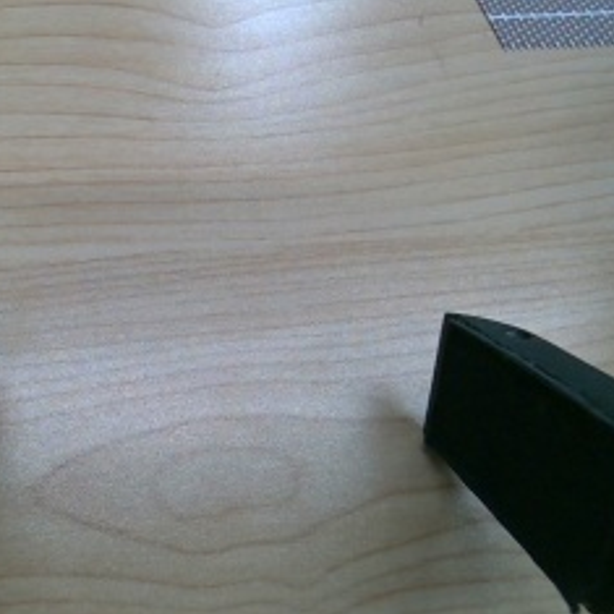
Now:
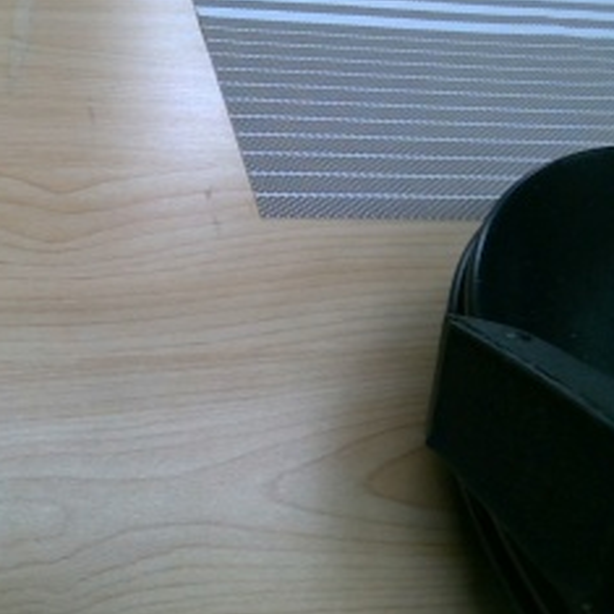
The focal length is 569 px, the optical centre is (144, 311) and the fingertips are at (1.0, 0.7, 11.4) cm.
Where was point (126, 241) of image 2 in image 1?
[317, 86]
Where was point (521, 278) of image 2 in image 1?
out of view
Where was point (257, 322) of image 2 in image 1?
[525, 192]
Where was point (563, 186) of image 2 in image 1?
out of view
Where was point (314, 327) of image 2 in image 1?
[613, 197]
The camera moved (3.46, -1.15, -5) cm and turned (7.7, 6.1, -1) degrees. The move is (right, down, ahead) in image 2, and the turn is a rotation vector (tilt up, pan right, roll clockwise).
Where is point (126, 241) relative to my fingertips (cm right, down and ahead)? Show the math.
Same point in image 1: (317, 86)
Lens distortion: small
Without the rotation = (317, 86) rotated by (-7.7, -6.1, 1) degrees = (250, 177)
Disparity in x = 250 - 126 = 124 px
Pixels from centre = 250 - 144 = 106 px
Depth = (focal length × move right - pixels from centre × move ahead) / disparity = (569 × 3.46 - 106 × (-5)) / 124 = (1968.74 - (-530)) / 124 = 2498.74 / 124 = 20.2 cm
Right of the camera = (x - centre x) × depth / focal length = (126 - 144) × 20.2 / 569 = -0.6 cm
Down from the camera = (y - centre y) × depth / focal length = (241 - 311) × 20.2 / 569 = -2.5 cm
From the fingertips = (right, down, depth) - fingertips = (-0.6, -2.5, 20.2) - (1.0, 0.7, 11.4) = (-1.6, -3.2, 8.8) cm
Is that point where the fingertips would close? no
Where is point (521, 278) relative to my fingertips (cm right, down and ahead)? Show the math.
Same point in image 1: out of view, so can't triangulate
Depth ≈ 17.4 cm
Right of the camera ≈ 11.7 cm
Down from the camera ≈ -1.0 cm
From the fingertips = (right, down, depth) - fingertips = (11.7, -1.0, 17.4) - (1.0, 0.7, 11.4) = (10.7, -1.7, 6.0) cm
Is that point where the fingertips would close? no
